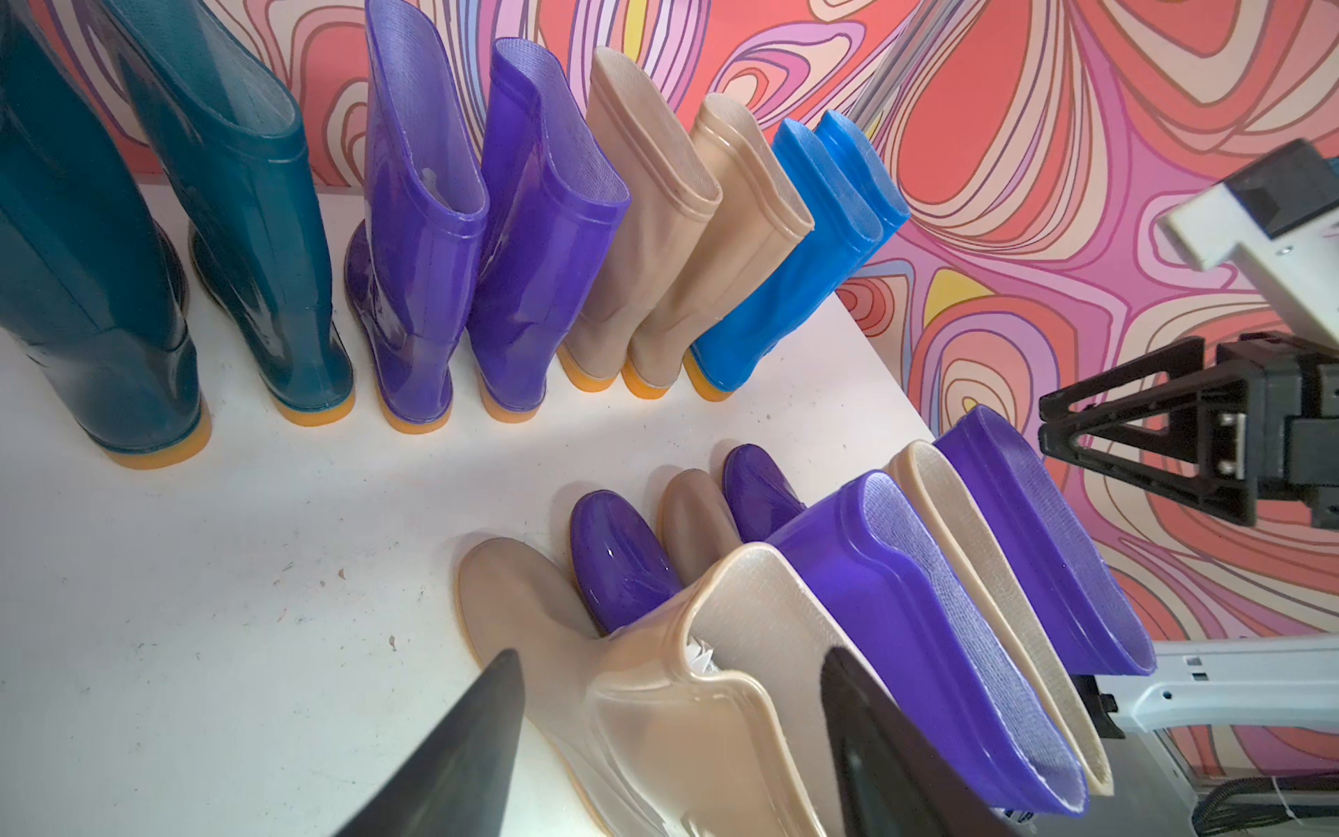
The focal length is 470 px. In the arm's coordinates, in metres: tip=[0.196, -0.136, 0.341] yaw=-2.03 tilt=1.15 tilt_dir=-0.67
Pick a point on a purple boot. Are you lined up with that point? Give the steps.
Purple boot: at (560, 196)
Spot straight below the gripper: (481, 752)
Error right in the picture: about -0.041 m, ignoring height (the point only appears right of the landing spot because of the viewpoint)
Error up in the picture: about 0.237 m
Picture right, in the arm's axes = (cos(yaw), sin(yaw)) = (cos(-2.03), sin(-2.03)) = (-0.443, -0.896)
Picture up, in the arm's axes = (-sin(yaw), cos(yaw)) = (0.896, -0.443)
Move = error right * picture right + error up * picture up = -0.041 * (-0.443, -0.896) + 0.237 * (0.896, -0.443) = (0.231, -0.068) m
New position = tip + move = (0.196, -0.136) + (0.231, -0.068) = (0.427, -0.204) m
Length of the move = sqrt(0.231^2 + (-0.068)^2) = 0.241 m
Lined up (within 0.02 m)? 0.241 >= 0.02, so no
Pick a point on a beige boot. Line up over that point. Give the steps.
Beige boot: at (923, 472)
Spot straight below the gripper: (481, 752)
Error right in the picture: about 0.192 m
Error up in the picture: about 0.121 m
Picture right, in the arm's axes = (cos(yaw), sin(yaw)) = (cos(-2.03), sin(-2.03)) = (-0.443, -0.896)
Picture up, in the arm's axes = (-sin(yaw), cos(yaw)) = (0.896, -0.443)
Move = error right * picture right + error up * picture up = 0.192 * (-0.443, -0.896) + 0.121 * (0.896, -0.443) = (0.023, -0.226) m
New position = tip + move = (0.196, -0.136) + (0.023, -0.226) = (0.219, -0.362) m
Length of the move = sqrt(0.023^2 + (-0.226)^2) = 0.227 m
Lined up to begin with (within 0.02 m)? 0.227 >= 0.02, so no
